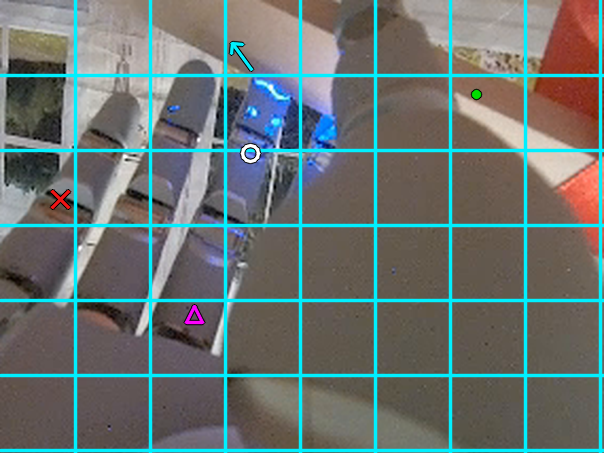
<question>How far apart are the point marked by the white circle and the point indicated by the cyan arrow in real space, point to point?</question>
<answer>The distance of the point marked by the white circle from the point indicated by the cyan arrow is about 3.3cm.</answer>
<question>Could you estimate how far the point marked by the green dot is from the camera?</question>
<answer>The estimated depth of the point marked by the green dot from the camera is 14.5cm.</answer>
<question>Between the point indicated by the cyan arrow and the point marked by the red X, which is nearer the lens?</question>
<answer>Of the point marked by the red X and the point indicated by the cyan arrow, the camera is closer to the point marked by the red X.</answer>
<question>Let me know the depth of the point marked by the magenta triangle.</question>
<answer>The camera is separated from the point marked by the magenta triangle by 11.6cm.</answer>
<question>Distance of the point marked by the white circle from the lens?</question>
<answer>In camera coordinates, the point marked by the white circle has a depth of 15.3cm.</answer>
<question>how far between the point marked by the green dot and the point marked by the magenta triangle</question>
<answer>The vector from the point marked by the green dot to the point marked by the magenta triangle has a length of 9.9cm.</answer>
